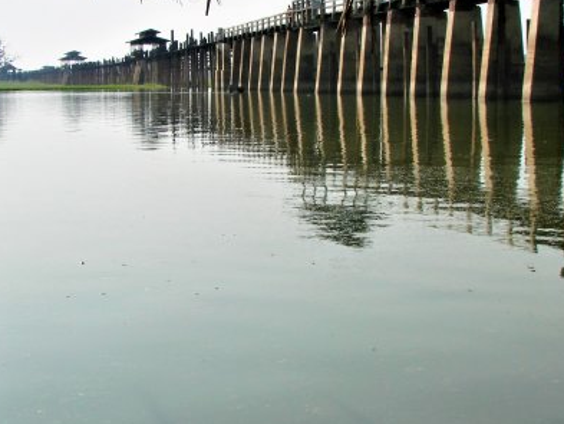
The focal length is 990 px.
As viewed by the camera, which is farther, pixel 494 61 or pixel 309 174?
pixel 494 61

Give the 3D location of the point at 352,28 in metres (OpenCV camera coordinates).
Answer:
(3.33, -8.71, 47.19)

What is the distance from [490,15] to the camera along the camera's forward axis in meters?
31.9

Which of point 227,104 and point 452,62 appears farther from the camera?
point 227,104

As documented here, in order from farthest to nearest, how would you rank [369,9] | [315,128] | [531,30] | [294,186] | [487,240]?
[531,30]
[315,128]
[294,186]
[487,240]
[369,9]

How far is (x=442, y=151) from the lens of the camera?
14.4m

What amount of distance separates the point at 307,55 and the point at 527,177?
145 feet

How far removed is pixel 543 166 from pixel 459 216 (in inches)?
173

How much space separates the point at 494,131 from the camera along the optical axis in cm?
1846

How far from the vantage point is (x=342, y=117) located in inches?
1017

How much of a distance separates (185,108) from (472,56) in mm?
11636

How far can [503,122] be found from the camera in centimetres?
2103

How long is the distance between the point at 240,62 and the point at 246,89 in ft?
16.7

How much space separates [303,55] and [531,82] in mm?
26833

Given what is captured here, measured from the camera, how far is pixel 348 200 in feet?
30.8

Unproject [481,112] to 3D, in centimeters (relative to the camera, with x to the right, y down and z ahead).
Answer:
(507, -252, 2543)

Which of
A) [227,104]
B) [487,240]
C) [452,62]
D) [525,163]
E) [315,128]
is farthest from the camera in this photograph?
[227,104]

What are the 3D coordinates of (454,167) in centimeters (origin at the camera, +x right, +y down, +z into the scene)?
(208, -54, 1211)

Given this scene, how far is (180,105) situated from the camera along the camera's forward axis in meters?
44.5

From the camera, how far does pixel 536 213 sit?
8.32 metres

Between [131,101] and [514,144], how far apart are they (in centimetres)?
4111

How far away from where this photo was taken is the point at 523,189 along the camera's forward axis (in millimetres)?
9933

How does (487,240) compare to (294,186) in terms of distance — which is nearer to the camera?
(487,240)
